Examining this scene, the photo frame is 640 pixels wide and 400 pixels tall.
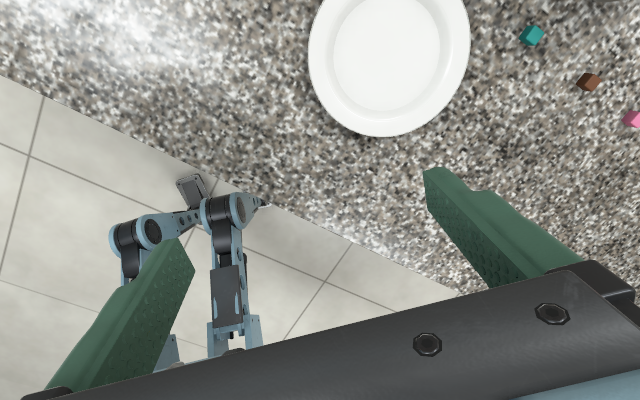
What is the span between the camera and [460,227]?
0.116 metres

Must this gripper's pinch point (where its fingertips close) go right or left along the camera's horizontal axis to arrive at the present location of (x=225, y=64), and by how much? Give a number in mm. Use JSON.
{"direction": "left", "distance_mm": 99}

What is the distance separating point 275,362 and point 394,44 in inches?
15.20

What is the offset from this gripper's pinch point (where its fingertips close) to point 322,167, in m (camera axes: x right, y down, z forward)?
(0.011, -0.053, 0.285)

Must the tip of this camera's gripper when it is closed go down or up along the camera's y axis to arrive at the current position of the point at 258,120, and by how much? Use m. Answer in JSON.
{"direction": "up", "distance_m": 0.106}

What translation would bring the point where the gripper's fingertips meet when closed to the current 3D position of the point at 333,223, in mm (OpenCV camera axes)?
(26, 23, 322)

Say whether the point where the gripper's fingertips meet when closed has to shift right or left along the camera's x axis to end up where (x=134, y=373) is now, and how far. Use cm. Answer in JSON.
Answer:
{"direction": "left", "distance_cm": 4.9}

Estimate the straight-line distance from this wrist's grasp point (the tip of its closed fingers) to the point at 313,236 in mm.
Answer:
1246

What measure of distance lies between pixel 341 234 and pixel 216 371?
424 millimetres

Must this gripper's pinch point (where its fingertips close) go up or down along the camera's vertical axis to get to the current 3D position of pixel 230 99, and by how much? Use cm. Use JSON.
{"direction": "up", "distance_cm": 12.8}

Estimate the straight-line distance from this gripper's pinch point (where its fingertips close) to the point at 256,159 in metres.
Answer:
0.290

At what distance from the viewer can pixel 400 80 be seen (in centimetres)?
39.3

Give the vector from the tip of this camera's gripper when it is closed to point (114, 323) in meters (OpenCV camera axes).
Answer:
(-0.057, 0.028, -0.048)

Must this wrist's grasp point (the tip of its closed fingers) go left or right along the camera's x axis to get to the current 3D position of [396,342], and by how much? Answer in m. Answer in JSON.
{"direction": "right", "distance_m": 0.020}

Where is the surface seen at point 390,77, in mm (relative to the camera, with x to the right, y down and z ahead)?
(82, -142, 391)

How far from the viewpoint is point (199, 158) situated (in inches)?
16.56

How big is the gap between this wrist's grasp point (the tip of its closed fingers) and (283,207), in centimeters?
30.8

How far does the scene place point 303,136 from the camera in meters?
0.418

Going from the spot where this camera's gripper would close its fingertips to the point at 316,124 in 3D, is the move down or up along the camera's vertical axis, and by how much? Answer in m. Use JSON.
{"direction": "up", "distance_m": 0.103}

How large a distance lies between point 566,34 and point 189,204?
3.896ft
